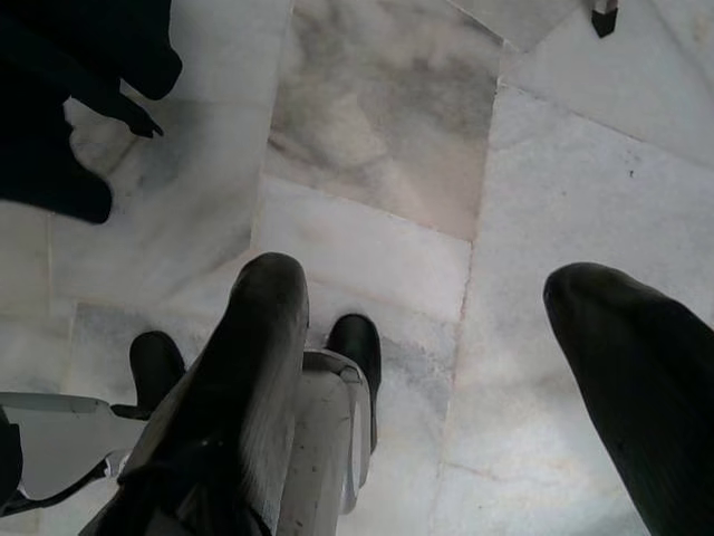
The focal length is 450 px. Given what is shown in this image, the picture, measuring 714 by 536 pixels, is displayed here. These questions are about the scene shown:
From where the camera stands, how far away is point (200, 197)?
600 mm

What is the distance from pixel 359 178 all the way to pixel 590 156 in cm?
30.9

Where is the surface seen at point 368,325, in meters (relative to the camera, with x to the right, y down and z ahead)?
(0.013, 0.079, 0.585)

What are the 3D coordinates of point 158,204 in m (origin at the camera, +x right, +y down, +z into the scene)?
(-0.269, -0.081, 0.600)

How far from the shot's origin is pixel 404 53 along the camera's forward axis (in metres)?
0.597

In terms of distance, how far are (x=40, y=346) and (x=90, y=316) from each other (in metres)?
0.079

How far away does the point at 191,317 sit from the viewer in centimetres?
60.0

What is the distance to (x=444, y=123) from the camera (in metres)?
0.595

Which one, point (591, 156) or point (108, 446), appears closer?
point (108, 446)

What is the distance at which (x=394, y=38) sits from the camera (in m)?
0.597

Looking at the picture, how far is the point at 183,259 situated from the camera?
23.63 inches

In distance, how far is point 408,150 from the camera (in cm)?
59.6

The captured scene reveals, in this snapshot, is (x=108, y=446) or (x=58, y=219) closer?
(x=108, y=446)

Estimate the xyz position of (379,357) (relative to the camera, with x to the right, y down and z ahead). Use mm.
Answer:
(27, 121, 587)

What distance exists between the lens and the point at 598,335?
0.083 meters

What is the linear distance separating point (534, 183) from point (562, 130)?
0.266 ft

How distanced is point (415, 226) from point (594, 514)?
1.509ft

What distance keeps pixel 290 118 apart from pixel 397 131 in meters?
0.144

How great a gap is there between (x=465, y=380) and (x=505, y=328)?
8.7cm

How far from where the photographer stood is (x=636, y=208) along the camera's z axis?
1.956ft
